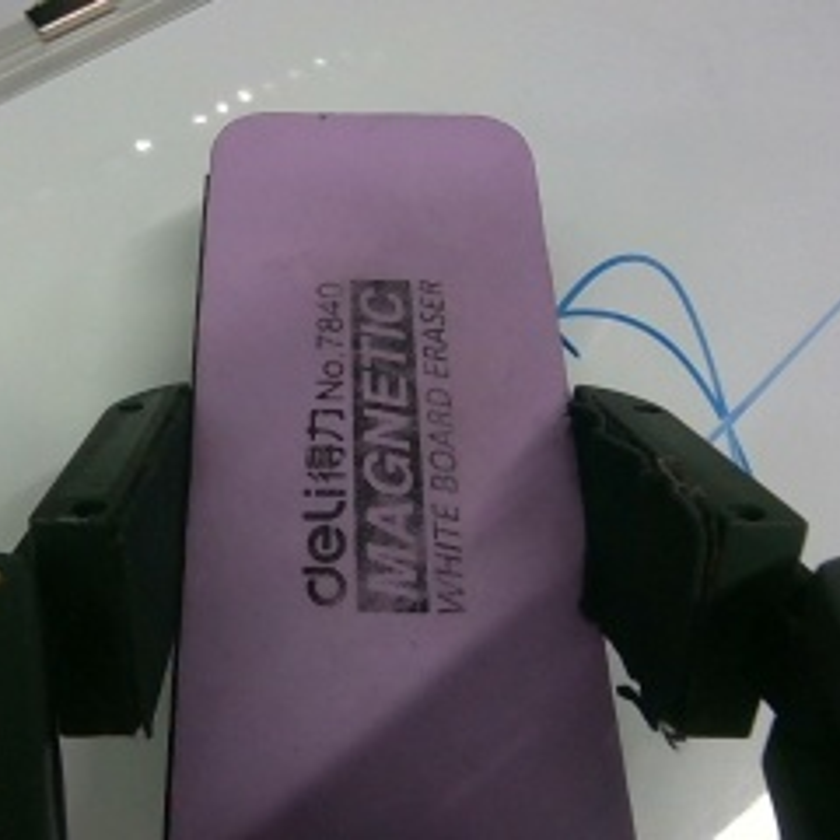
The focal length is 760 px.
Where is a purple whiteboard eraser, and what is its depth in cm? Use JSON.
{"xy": [393, 701], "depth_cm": 7.8}
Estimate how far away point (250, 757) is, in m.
0.076
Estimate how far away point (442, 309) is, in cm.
9.4
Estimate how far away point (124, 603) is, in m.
0.069
